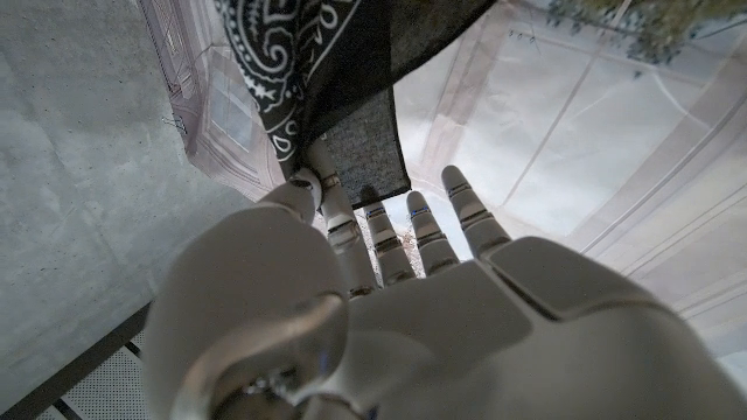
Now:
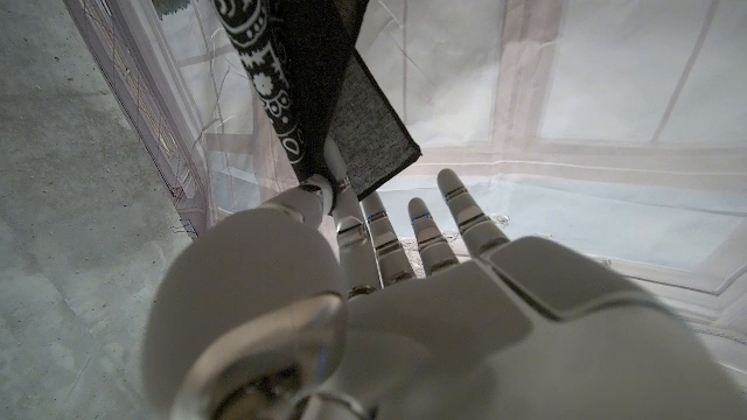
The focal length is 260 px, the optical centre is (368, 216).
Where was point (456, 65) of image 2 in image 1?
[409, 110]
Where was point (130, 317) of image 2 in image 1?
[112, 184]
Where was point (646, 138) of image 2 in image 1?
[498, 203]
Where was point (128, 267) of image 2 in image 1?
[116, 140]
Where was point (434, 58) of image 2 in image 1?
[397, 98]
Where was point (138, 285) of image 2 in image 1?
[123, 158]
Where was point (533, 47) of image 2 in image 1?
[452, 123]
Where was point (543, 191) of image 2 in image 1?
[444, 210]
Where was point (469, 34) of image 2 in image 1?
[420, 94]
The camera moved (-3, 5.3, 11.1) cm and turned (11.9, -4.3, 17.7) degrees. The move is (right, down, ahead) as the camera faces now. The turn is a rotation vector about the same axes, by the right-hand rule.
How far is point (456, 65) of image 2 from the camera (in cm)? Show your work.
In image 1: (409, 110)
Lens distortion: small, but non-square pixels can throw off triangulation
Estimated depth ≈ 22.4 cm
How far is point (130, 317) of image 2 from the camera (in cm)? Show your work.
In image 1: (112, 184)
Lens distortion: small, but non-square pixels can throw off triangulation
Estimated depth ≈ 70.0 cm
